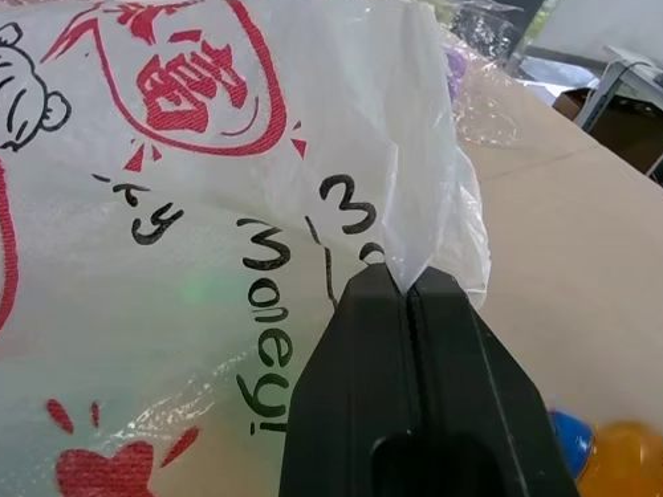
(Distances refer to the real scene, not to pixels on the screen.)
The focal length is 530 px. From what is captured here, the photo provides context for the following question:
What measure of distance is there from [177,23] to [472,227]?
3.62 inches

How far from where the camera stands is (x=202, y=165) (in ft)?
0.40

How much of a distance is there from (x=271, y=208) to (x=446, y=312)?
5.2 centimetres

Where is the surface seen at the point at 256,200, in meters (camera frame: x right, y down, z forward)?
(-0.017, -0.011, 0.116)

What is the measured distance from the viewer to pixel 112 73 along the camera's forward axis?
132 millimetres

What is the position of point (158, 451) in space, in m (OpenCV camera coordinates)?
(-0.031, 0.037, 0.095)

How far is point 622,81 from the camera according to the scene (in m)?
1.32

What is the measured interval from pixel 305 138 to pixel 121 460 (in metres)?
0.07

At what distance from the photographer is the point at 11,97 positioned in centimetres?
13.6

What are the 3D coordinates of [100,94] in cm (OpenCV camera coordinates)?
(-5.8, -3.9, 13.1)

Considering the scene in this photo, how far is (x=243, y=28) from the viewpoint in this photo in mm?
128

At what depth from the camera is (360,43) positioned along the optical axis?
0.378ft

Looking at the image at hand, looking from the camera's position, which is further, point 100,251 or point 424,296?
point 100,251

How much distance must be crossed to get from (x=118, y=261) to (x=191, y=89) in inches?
1.78

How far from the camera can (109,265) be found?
116 millimetres

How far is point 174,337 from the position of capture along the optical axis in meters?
0.11

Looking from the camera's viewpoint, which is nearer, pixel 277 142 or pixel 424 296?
pixel 424 296

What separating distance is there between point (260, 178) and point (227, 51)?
36 mm

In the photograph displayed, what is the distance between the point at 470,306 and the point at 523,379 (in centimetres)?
1.4

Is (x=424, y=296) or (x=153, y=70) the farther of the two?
(x=153, y=70)

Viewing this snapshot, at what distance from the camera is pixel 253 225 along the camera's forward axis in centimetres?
11.4
